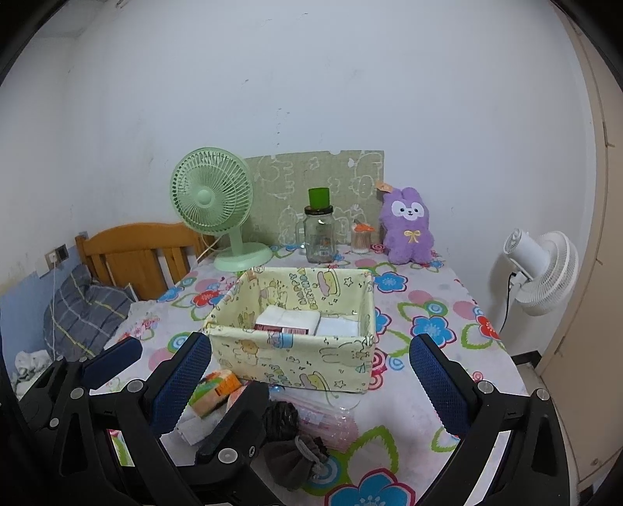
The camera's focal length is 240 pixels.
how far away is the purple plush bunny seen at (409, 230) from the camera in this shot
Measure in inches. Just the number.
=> 21.9
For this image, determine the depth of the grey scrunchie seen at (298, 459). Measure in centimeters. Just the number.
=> 16.6
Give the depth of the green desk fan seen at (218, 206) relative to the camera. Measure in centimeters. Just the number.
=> 49.5
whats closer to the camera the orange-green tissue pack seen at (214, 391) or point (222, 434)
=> point (222, 434)
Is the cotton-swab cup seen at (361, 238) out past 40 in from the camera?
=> no
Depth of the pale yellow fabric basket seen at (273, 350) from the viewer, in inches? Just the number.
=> 9.8
